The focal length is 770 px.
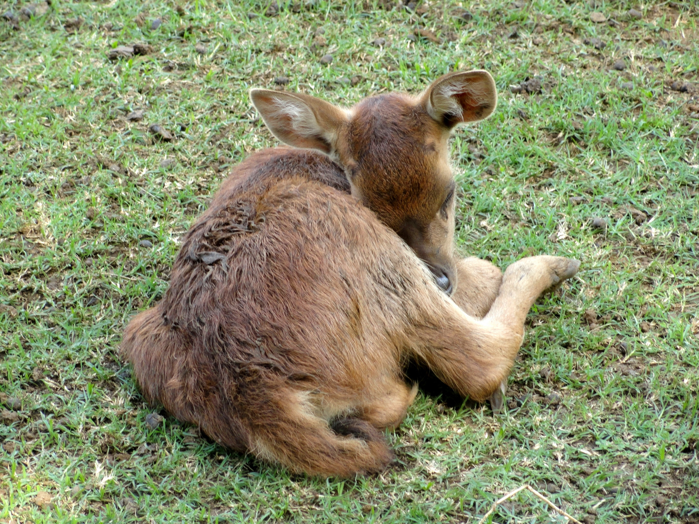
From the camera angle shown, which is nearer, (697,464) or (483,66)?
(697,464)

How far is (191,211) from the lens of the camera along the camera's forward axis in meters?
6.16

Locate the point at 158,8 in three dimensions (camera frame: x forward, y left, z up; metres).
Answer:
(7.78, 1.92, 2.54)

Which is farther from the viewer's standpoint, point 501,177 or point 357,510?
point 501,177

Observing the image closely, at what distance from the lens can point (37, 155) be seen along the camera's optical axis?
6.49 metres

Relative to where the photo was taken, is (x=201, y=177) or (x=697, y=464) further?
(x=201, y=177)

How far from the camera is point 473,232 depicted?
19.5 ft

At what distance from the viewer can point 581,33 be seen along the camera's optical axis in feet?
24.5

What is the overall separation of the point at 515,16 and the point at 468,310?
3.80m

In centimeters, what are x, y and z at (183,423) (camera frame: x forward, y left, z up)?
(439, 94, -92)

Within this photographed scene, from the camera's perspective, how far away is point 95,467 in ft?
13.9

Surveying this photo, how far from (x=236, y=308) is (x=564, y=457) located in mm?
1972

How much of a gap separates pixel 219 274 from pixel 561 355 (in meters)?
2.22

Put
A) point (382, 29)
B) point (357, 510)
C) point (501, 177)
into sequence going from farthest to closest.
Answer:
1. point (382, 29)
2. point (501, 177)
3. point (357, 510)

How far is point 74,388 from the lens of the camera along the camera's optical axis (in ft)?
15.6

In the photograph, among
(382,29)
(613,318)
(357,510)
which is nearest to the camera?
(357,510)

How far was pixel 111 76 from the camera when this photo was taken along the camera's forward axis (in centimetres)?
717

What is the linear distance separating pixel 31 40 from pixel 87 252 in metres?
3.03

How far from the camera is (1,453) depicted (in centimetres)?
429

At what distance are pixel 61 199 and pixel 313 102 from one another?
250 centimetres

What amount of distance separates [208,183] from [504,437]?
3.28 metres

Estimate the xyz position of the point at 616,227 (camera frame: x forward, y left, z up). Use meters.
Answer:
(5.79, -1.99, 0.26)

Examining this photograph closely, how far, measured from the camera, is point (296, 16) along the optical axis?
7781mm
